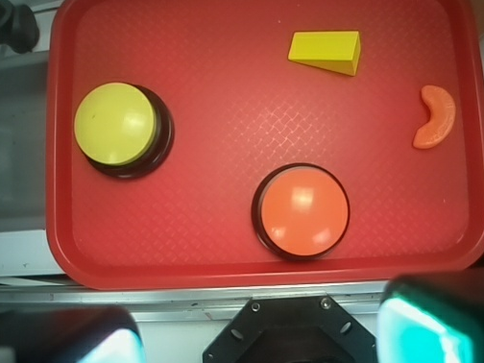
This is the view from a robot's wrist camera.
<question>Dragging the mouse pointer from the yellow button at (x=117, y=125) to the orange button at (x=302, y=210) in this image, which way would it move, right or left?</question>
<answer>Right</answer>
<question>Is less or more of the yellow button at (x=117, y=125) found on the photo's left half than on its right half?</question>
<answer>More</answer>
